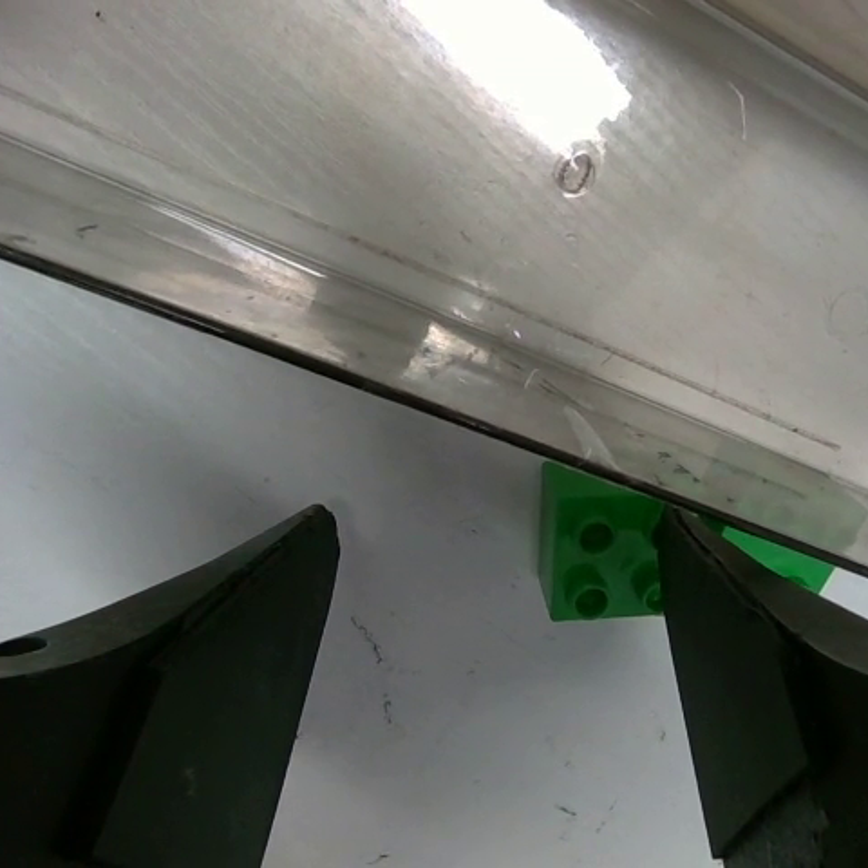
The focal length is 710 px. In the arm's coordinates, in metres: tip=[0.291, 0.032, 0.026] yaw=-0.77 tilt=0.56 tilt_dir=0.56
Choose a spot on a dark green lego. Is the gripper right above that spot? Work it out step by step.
Dark green lego: at (599, 556)
Going straight down, the gripper lands at: (486, 490)
Error right in the picture ≈ 0.021 m
Error up in the picture ≈ -0.007 m
Picture right, in the arm's axes = (cos(yaw), sin(yaw)) = (cos(-0.77), sin(-0.77)) = (0.718, -0.696)
Picture up, in the arm's axes = (-sin(yaw), cos(yaw)) = (0.696, 0.718)
Move = error right × picture right + error up × picture up = 0.021 × (0.718, -0.696) + (-0.007) × (0.696, 0.718) = (0.010, -0.020) m
New position = tip + move = (0.291, 0.032) + (0.010, -0.020) = (0.301, 0.012) m
Length of the move = √(0.010² + (-0.020)²) = 0.022 m
Lined up (within 0.02 m)? 0.022 ≥ 0.02, so no
